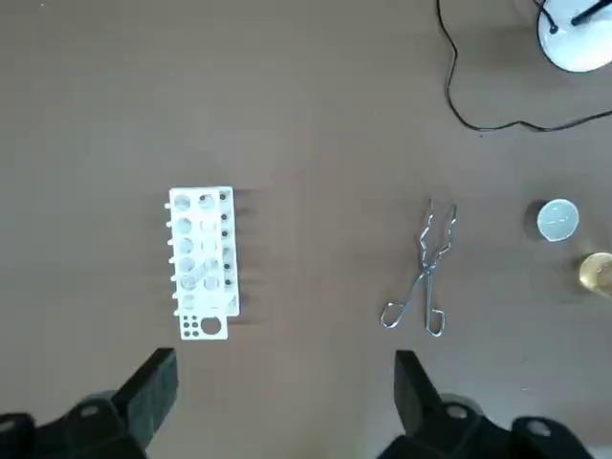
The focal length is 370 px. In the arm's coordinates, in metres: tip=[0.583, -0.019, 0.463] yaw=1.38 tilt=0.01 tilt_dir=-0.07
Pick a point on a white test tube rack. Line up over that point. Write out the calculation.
White test tube rack: pixel (204, 263)
Going straight down, the gripper lands at: (306, 226)
Offset right in the image: about -0.146 m
Offset up in the image: about -0.044 m
Image right, in the arm's axes = (cos(yaw), sin(yaw)) = (cos(1.38), sin(1.38)) = (0.190, 0.982)
Image up, in the arm's axes = (-sin(yaw), cos(yaw)) = (-0.982, 0.190)
Move = offset right * image right + offset up * image up = -0.146 * (0.190, 0.982) + (-0.044) * (-0.982, 0.190) = (0.015, -0.152) m
Goal = tip + move = (0.583, -0.019) + (0.015, -0.152) = (0.598, -0.171) m
Length of the move = sqrt(0.015^2 + (-0.152)^2) = 0.153 m
Lined up before moving (within 0.02 m)? 0.153 >= 0.02, so no
